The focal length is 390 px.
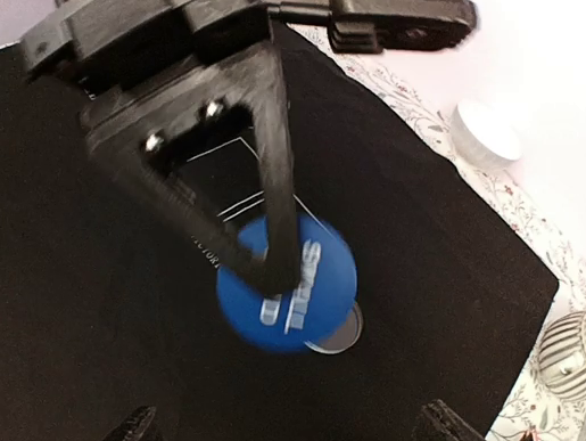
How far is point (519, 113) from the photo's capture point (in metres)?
0.503

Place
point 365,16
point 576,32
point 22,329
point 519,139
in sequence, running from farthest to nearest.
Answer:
point 519,139 → point 576,32 → point 22,329 → point 365,16

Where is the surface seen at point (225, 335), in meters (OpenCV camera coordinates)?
(-0.052, 0.089, 0.289)

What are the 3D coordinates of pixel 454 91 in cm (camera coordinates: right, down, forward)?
(26.0, -20.7, 56.5)

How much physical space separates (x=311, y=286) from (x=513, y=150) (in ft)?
1.675

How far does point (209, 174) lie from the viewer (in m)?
0.374

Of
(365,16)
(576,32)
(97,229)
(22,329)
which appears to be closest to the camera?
(365,16)

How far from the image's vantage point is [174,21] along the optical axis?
0.255 feet

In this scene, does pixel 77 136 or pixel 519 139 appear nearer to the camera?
pixel 77 136

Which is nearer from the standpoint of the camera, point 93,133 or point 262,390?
point 93,133

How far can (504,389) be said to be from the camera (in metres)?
0.333

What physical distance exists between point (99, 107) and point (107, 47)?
0.090ft

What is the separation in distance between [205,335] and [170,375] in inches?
1.67

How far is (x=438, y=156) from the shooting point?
510 millimetres

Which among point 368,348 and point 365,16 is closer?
point 365,16

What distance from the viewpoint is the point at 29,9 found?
412 mm

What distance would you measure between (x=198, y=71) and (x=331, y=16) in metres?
0.039

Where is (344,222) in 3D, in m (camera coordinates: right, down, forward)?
(0.052, 0.002, 0.390)

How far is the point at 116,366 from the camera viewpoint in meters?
0.249

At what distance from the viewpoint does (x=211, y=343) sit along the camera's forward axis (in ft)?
0.925

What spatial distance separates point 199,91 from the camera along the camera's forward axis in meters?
0.093

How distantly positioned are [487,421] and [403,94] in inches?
19.04

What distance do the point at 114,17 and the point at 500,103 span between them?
0.587 m
